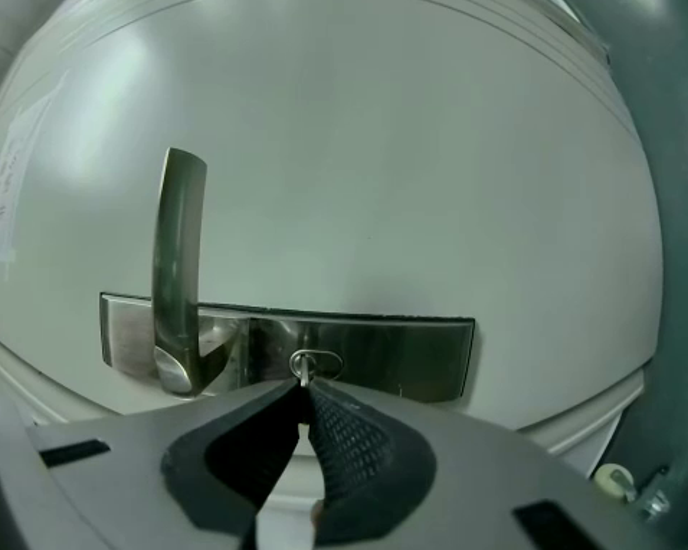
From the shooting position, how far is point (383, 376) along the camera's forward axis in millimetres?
154

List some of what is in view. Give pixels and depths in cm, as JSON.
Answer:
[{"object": "handle", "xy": [177, 261], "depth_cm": 8.5}, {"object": "keyhole", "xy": [314, 366], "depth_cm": 14.6}]

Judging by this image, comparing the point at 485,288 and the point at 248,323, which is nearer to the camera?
the point at 248,323

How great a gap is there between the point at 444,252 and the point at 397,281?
1.78 inches

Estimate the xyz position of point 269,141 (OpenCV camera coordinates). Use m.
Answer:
(-0.057, -0.107, 0.151)

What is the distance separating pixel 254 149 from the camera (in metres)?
0.149

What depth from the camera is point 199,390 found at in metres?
0.101

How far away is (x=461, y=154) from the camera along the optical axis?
0.573ft

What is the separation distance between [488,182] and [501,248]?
6.1 centimetres

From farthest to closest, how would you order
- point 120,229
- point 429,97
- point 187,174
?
point 429,97, point 120,229, point 187,174

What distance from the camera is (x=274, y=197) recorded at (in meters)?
0.151

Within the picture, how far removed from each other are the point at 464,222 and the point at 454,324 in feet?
0.272

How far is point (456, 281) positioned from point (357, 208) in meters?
0.098

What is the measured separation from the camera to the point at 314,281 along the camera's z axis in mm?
154

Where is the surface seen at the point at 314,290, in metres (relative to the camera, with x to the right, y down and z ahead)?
(-0.021, 0.011, 0.154)

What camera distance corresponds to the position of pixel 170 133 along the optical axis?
5.47 inches

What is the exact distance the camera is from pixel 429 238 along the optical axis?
6.56 inches

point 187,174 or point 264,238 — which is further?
point 264,238
